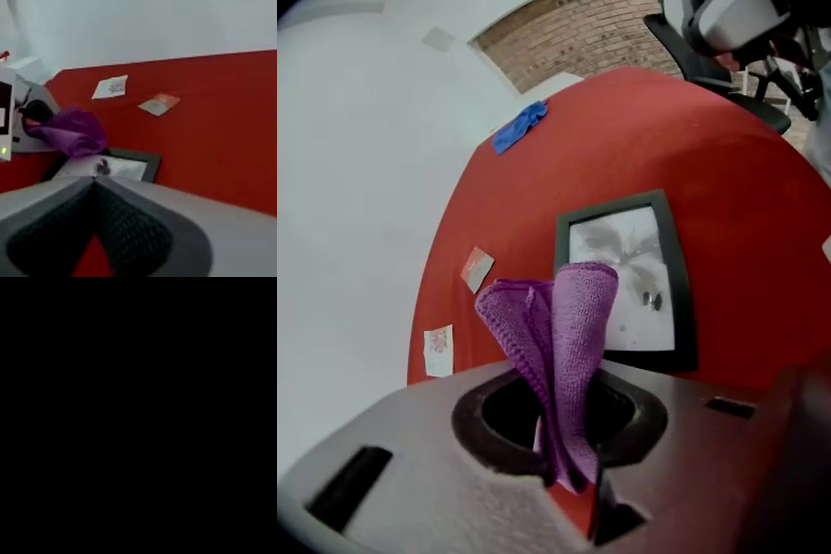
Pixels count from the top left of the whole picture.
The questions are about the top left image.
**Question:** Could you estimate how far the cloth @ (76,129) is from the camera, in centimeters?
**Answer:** 27.3 centimeters

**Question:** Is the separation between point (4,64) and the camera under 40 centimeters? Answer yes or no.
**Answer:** no

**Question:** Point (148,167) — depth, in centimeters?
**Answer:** 28.3 centimeters

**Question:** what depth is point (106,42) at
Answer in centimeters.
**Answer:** 62.9 centimeters

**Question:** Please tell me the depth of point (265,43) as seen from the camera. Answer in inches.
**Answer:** 22.0 inches

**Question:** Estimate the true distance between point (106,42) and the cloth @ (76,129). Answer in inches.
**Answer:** 18.8 inches

